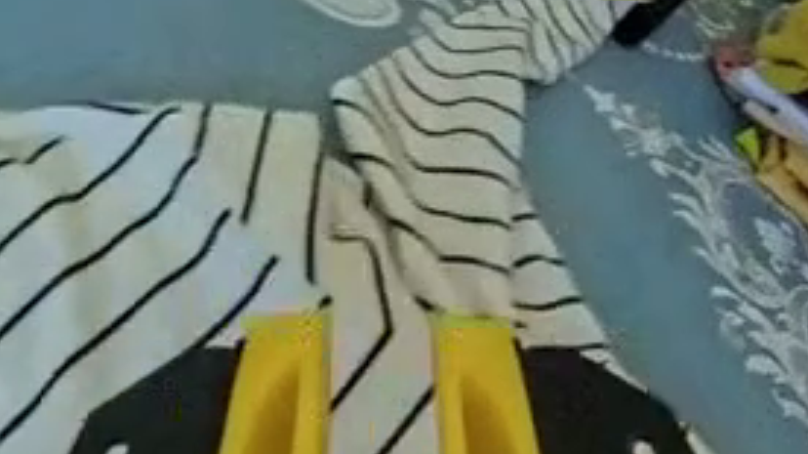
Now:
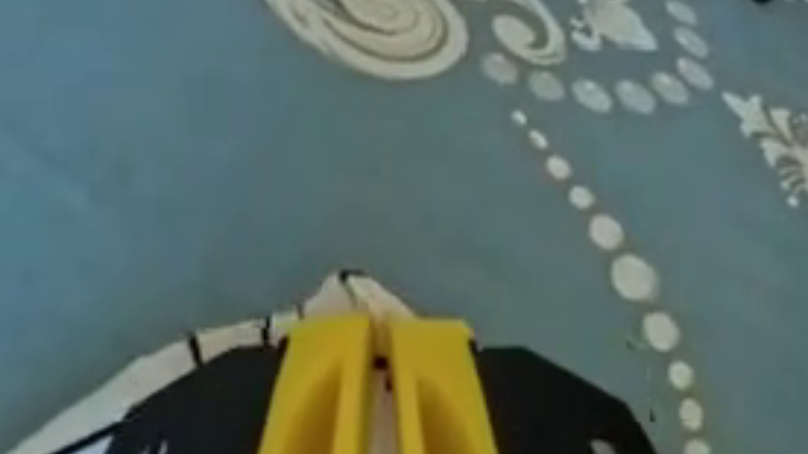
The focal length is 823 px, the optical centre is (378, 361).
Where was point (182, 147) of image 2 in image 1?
[210, 24]
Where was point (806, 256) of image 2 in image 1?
[638, 189]
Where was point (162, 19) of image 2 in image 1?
out of view
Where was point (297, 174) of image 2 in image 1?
[280, 53]
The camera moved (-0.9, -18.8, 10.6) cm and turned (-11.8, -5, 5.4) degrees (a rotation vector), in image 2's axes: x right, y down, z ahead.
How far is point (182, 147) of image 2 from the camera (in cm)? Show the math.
Same point in image 1: (210, 24)
Lens distortion: too large to triangulate
Estimated depth ≈ 28.7 cm
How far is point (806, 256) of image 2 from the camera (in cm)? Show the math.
Same point in image 1: (638, 189)
Lens distortion: too large to triangulate
Estimated depth ≈ 37.1 cm
